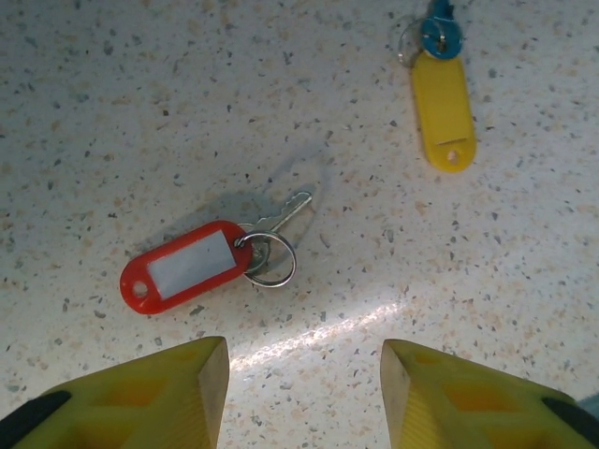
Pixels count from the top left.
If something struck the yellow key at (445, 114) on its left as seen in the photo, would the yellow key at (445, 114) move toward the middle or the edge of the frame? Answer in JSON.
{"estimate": "the edge"}

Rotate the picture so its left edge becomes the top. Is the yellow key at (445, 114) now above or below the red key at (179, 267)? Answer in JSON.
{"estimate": "below"}

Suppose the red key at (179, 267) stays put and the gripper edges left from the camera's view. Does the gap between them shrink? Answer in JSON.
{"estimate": "yes"}

